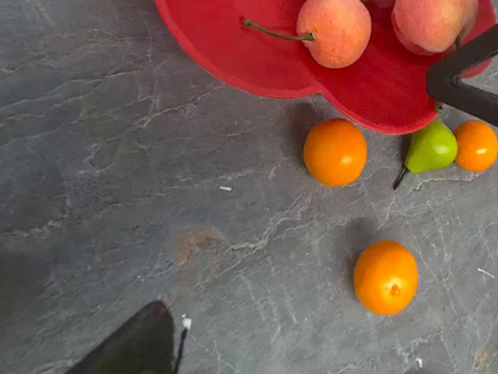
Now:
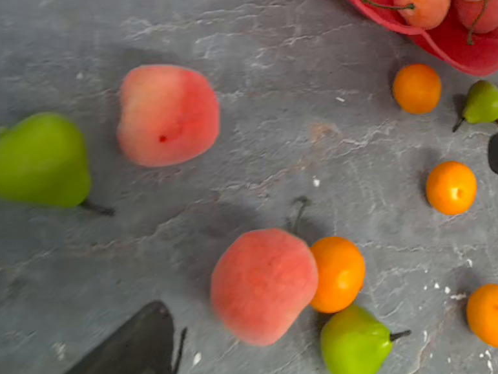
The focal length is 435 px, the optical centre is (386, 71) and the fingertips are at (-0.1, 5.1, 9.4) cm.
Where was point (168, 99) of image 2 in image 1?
out of view
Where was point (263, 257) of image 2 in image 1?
out of view
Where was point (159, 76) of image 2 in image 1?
out of view
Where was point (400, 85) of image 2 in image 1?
[311, 151]
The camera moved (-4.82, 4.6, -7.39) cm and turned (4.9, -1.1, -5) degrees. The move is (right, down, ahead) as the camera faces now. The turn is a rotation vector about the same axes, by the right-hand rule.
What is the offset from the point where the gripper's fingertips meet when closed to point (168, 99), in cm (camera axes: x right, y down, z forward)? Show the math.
In image 1: out of view, so can't triangulate
Estimated depth ≈ 17.8 cm
Right of the camera = (x - centre x) × depth / focal length = (168 - 386) × 17.8 / 435 = -8.9 cm
Down from the camera = (y - centre y) × depth / focal length = (99 - 71) × 17.8 / 435 = 1.1 cm
Offset = (right, down, depth) - fingertips = (-8.9, 1.1, 17.8) - (-0.1, 5.1, 9.4) = (-8.8, -4.0, 8.4) cm
Would the fingertips close on that exact spot? no
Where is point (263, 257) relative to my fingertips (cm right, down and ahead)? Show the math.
In image 1: out of view, so can't triangulate
Estimated depth ≈ 17.9 cm
Right of the camera ≈ -5.0 cm
Down from the camera ≈ 7.1 cm
Offset = (right, down, depth) - fingertips = (-5.0, 7.1, 17.9) - (-0.1, 5.1, 9.4) = (-4.9, 2.0, 8.5) cm
Would the fingertips close on that exact spot? no
